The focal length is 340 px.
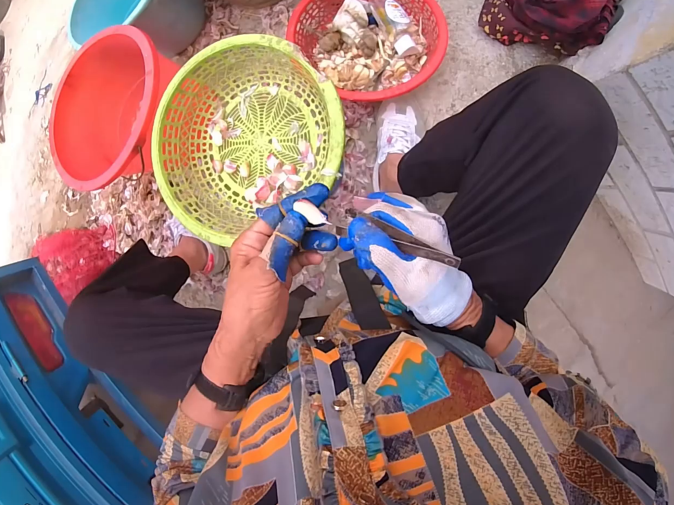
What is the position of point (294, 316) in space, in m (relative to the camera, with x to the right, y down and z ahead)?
(-0.058, 0.089, 0.454)

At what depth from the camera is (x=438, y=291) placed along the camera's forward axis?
287 mm

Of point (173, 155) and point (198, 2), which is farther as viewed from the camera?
point (198, 2)

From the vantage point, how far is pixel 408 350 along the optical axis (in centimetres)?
28.1

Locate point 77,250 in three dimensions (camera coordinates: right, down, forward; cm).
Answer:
(-83.7, -2.0, 85.1)

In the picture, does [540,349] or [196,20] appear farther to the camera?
[196,20]

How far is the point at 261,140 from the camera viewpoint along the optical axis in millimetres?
571

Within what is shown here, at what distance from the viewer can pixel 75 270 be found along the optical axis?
32.97 inches

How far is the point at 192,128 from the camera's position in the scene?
0.569 meters

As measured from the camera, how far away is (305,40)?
2.244ft

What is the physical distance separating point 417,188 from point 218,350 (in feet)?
1.315

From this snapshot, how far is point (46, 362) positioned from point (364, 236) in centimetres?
70.8

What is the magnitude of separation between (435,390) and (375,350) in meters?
0.072

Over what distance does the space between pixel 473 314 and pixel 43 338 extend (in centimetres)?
82.3

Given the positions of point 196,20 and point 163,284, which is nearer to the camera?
point 163,284

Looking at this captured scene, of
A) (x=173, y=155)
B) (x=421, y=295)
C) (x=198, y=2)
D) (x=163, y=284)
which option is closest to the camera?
(x=421, y=295)

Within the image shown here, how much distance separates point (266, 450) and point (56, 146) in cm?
85.3

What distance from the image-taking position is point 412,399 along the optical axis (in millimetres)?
241

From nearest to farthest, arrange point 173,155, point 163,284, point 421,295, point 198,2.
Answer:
point 421,295
point 173,155
point 163,284
point 198,2

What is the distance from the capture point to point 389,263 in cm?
27.1

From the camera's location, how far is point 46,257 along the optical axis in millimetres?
864

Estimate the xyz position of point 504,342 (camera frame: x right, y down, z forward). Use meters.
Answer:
(0.172, 0.088, 0.301)

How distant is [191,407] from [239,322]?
0.131 meters
